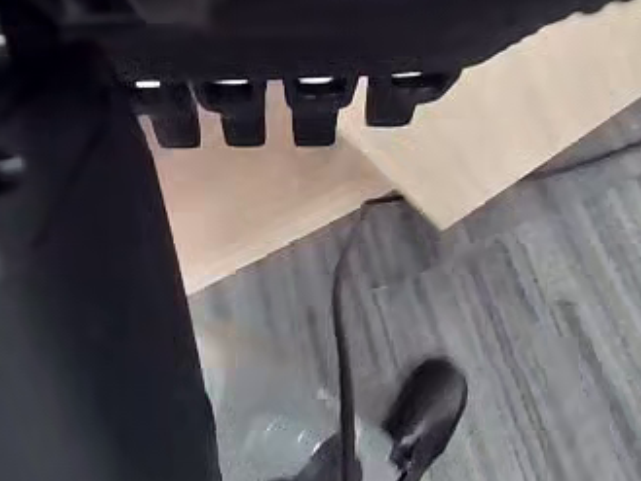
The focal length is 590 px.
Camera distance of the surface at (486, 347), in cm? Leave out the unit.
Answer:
69.6
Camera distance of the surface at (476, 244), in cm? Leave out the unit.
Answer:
73.1
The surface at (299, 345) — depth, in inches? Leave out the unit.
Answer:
31.7
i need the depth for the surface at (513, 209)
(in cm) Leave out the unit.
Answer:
72.3
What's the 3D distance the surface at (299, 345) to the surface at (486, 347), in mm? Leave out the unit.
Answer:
241
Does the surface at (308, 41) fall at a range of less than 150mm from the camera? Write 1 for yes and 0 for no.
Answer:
1
